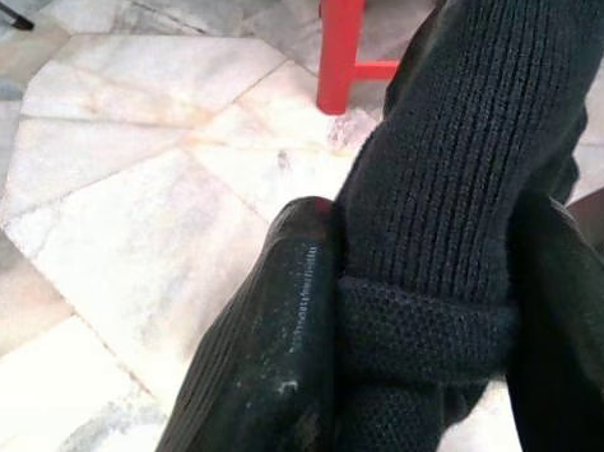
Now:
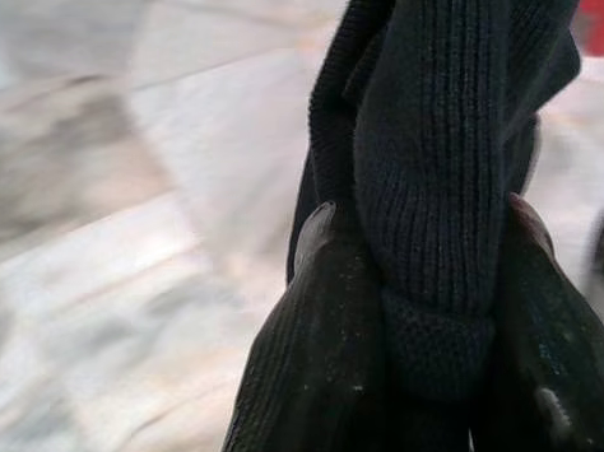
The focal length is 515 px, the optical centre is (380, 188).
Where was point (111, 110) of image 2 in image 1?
out of view
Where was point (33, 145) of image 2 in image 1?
out of view
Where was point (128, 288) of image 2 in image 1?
[37, 432]
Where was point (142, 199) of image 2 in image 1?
[41, 330]
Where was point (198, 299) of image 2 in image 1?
[121, 425]
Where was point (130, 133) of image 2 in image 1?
[18, 261]
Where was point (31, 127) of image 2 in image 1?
out of view
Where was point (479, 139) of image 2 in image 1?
on the gripper
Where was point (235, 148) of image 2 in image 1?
[137, 257]
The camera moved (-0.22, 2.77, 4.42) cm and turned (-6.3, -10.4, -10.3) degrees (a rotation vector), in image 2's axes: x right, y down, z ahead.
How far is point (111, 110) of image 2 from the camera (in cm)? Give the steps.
Match in image 1: out of view, so can't triangulate
Depth ≈ 93.7 cm
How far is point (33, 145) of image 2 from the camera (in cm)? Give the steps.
Match in image 1: out of view, so can't triangulate
Depth ≈ 91.2 cm
